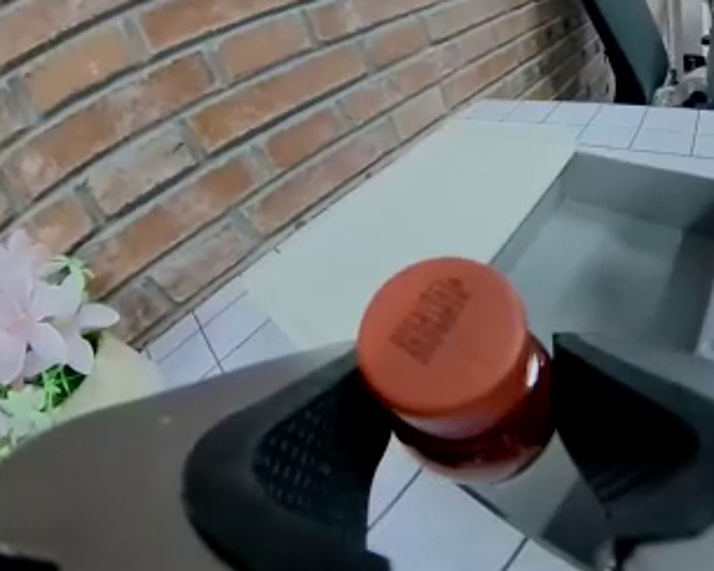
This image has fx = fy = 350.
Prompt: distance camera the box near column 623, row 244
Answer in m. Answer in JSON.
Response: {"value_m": 0.219}

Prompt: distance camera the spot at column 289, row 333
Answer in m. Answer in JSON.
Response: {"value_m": 0.214}

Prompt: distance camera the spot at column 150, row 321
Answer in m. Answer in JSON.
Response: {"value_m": 0.411}

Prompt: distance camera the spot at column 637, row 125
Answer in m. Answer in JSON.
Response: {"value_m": 0.302}

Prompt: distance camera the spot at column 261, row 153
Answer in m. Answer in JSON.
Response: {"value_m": 0.401}

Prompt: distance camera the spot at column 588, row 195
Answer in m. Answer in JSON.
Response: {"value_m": 0.242}

